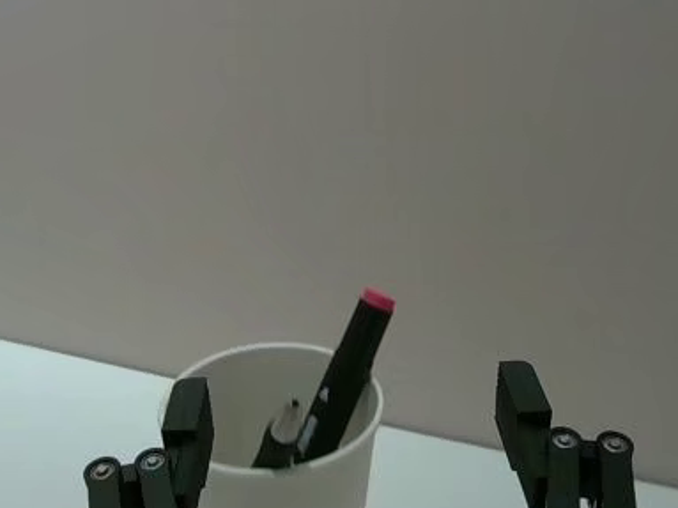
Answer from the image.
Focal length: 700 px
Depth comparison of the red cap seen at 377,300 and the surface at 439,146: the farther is the surface at 439,146.
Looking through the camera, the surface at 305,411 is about 31.6 centimetres away.
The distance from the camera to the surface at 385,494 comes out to 39.3 centimetres.
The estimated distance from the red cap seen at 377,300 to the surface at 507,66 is 14.2 centimetres.
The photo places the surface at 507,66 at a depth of 34.2 centimetres.
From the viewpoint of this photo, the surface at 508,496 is 39.1 centimetres away.
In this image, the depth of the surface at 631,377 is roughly 38.2 centimetres.
